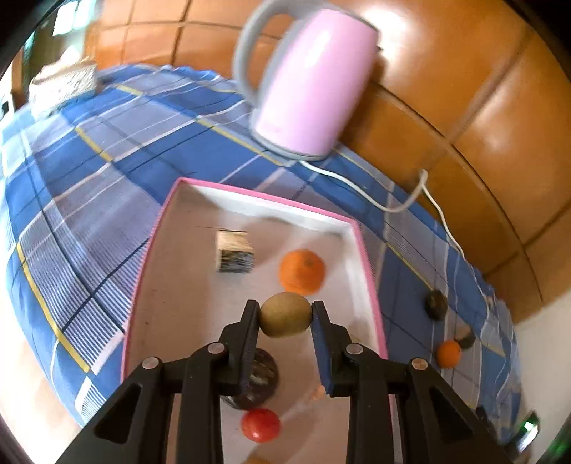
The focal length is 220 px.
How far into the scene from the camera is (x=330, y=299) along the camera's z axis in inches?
7.79

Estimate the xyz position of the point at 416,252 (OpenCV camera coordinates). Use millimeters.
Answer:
(219, 7, 315)

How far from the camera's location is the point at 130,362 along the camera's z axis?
96mm

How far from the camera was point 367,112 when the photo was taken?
1.201 feet

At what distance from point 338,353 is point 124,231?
0.627 ft

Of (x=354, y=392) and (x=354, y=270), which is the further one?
(x=354, y=270)

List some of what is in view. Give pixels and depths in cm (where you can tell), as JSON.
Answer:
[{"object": "pink-rimmed box", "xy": [365, 265], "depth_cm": 20.3}, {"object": "dark fruit", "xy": [435, 304], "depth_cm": 24.7}, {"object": "checked blue bedspread", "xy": [89, 200]}, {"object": "kiwi", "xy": [284, 315], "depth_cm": 10.3}, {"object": "red tomato", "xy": [261, 425], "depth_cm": 10.1}, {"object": "small printed cube", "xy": [235, 256], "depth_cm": 15.4}]

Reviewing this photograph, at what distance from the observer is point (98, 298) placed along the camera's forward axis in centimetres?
12.0

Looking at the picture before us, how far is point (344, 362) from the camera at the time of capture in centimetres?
7.2

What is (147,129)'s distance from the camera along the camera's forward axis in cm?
24.5

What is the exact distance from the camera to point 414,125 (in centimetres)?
33.6

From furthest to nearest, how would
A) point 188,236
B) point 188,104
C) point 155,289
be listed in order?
point 188,104
point 188,236
point 155,289

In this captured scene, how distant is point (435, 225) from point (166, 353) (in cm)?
50.8

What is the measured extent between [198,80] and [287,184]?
16.46 inches

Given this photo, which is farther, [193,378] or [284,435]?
[284,435]

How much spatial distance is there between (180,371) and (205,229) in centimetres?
14.2

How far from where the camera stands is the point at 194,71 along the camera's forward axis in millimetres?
424

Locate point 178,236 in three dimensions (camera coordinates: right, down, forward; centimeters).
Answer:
(-9.0, -1.0, 17.3)
